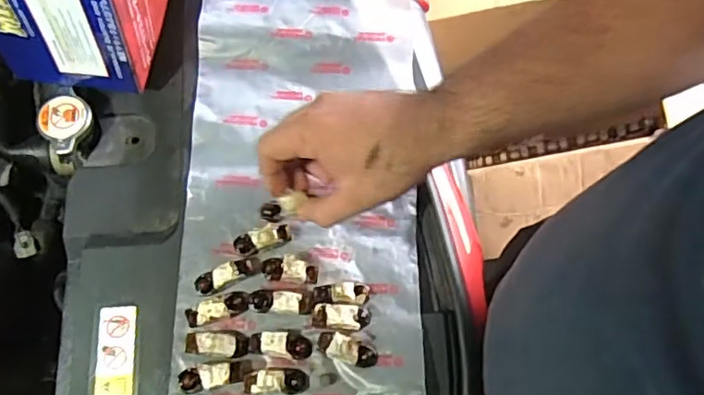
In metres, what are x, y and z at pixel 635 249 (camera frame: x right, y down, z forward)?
(0.123, 0.023, 0.257)

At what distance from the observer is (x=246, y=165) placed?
0.48 metres

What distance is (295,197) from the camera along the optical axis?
1.403 ft

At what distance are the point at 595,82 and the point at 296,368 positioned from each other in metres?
0.28

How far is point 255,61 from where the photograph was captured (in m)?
0.51

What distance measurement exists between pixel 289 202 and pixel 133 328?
0.473 feet

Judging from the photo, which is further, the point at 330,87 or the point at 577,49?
the point at 330,87

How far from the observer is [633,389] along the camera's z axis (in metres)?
0.24

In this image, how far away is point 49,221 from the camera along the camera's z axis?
0.74 meters

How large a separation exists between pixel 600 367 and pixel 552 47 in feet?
0.63

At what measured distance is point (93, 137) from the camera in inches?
20.15

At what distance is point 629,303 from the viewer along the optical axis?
249 millimetres

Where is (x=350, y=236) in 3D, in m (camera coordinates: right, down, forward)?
(-0.001, 0.032, 0.474)

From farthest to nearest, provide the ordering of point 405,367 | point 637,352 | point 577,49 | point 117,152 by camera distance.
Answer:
1. point 117,152
2. point 405,367
3. point 577,49
4. point 637,352

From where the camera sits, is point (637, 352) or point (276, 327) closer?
point (637, 352)

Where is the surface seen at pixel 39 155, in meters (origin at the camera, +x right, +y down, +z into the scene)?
(-0.277, -0.037, 0.522)

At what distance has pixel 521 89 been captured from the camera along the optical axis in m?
0.36

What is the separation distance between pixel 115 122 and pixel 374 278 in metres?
0.26

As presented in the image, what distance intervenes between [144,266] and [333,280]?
0.14 meters

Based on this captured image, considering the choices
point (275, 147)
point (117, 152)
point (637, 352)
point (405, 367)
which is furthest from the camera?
point (117, 152)

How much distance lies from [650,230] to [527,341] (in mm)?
96

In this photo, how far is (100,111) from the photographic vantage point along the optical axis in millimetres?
506

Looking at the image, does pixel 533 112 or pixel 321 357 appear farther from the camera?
pixel 321 357
